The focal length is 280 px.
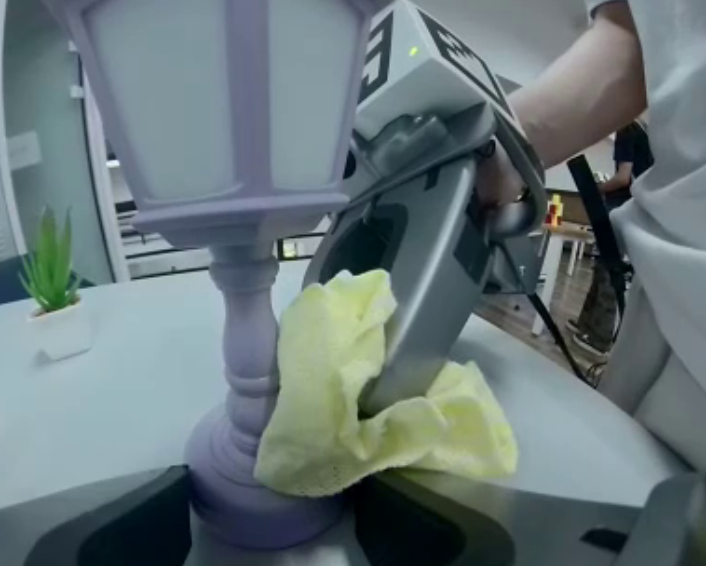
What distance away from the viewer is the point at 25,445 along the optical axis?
0.236 feet

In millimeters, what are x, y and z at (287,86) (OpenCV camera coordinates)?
(-9, -35, 44)

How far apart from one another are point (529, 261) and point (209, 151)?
18.0 cm

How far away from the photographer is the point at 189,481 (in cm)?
8.2

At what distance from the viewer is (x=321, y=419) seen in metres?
0.07

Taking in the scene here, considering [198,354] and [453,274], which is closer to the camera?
[453,274]

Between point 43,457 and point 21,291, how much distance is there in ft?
2.60

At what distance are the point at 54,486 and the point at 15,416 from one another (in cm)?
8.8

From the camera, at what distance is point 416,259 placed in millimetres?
97

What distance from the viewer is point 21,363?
0.14 m

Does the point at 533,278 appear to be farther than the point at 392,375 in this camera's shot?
Yes

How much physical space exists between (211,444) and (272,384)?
0.180 ft

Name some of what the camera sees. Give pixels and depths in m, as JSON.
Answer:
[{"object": "lilac lantern-style lamp", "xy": [230, 86], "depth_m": 0.039}]

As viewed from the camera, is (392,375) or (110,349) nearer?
(392,375)

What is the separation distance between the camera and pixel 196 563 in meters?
0.06

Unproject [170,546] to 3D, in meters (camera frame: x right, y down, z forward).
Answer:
(-0.047, 0.076, 0.047)

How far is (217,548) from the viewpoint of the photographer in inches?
2.63

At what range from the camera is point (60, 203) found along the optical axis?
44.86 inches
